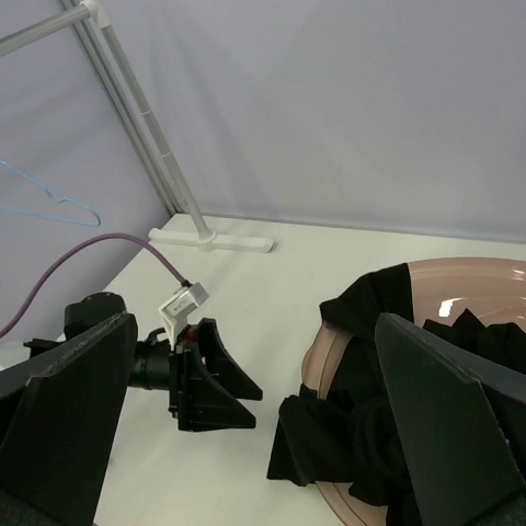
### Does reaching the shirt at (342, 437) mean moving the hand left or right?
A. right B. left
A. right

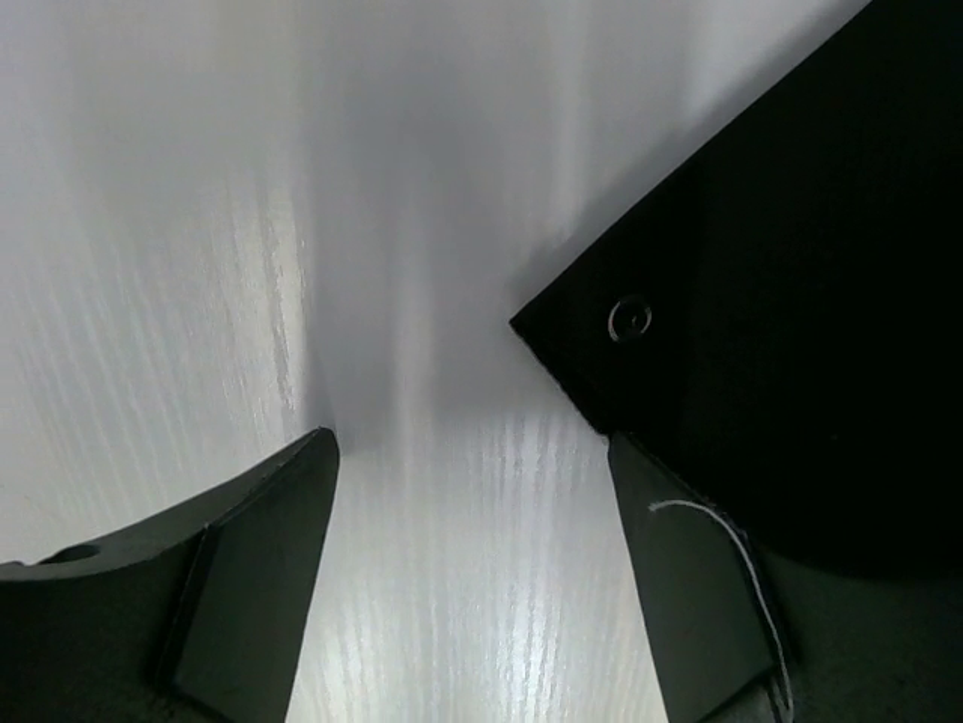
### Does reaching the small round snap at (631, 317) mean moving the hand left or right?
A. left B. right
B. right

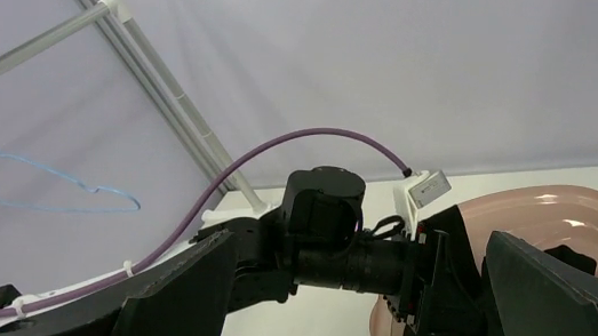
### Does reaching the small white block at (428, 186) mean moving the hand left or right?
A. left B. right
B. right

